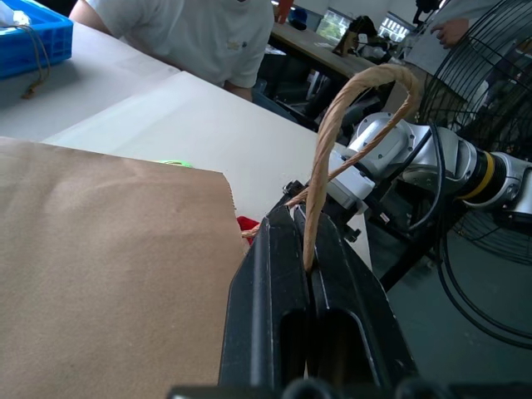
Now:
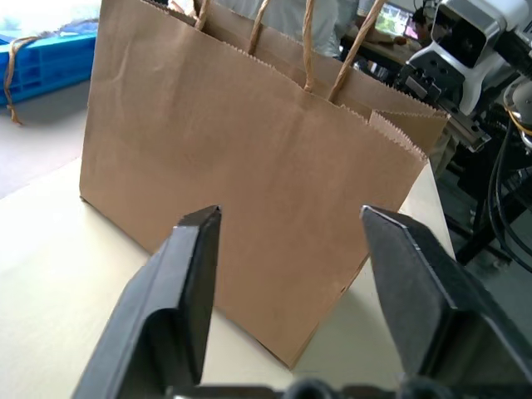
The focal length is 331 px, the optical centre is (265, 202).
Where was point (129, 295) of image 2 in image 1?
on the gripper
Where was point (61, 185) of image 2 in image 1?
out of view
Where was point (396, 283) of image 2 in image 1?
on the gripper
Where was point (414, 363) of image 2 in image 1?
on the gripper
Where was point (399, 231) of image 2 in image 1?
on the gripper
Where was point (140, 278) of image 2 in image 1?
on the gripper
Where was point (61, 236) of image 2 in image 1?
out of view
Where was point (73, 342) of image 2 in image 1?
out of view
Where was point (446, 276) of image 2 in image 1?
on the gripper
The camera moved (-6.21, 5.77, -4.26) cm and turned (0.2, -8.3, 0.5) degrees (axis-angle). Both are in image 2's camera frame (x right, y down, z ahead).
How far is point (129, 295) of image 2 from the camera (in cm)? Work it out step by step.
In image 1: it moves with the camera, so can't triangulate
Estimated depth ≈ 6.5 cm
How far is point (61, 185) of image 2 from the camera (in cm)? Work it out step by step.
In image 1: out of view, so can't triangulate
Estimated depth ≈ 25.2 cm
